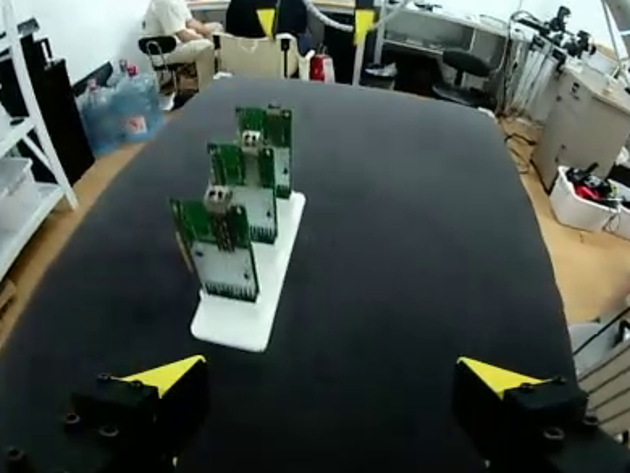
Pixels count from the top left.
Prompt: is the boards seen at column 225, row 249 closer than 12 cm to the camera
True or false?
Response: False

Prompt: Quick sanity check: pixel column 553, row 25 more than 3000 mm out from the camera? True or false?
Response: False

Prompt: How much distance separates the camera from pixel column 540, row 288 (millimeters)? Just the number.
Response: 370

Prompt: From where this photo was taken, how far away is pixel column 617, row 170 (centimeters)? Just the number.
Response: 151.9

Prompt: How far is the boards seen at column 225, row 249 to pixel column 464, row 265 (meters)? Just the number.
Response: 0.290

